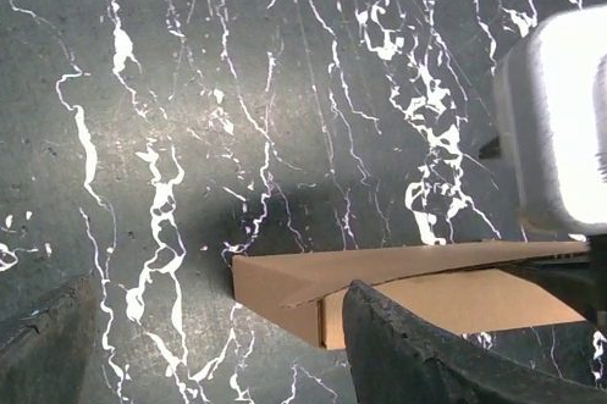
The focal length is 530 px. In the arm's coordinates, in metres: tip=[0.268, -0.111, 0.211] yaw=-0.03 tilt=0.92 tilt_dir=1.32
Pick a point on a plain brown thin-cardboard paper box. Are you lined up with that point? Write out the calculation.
Plain brown thin-cardboard paper box: at (291, 284)
Where the gripper would land if lowered straight down: (137, 247)
Offset right in the picture ≈ 0.064 m
Offset up in the picture ≈ -0.015 m
Picture right, in the arm's axes = (cos(yaw), sin(yaw)) = (cos(-0.03), sin(-0.03)) = (1.000, -0.030)
Picture up, in the arm's axes = (-sin(yaw), cos(yaw)) = (0.030, 1.000)
Move = offset right × picture right + offset up × picture up = 0.064 × (1.000, -0.030) + (-0.015) × (0.030, 1.000) = (0.064, -0.017) m
New position = tip + move = (0.268, -0.111) + (0.064, -0.017) = (0.332, -0.128) m
Length of the move = √(0.064² + (-0.017)²) = 0.066 m
Lined up (within 0.02 m)? 0.066 ≥ 0.02, so no
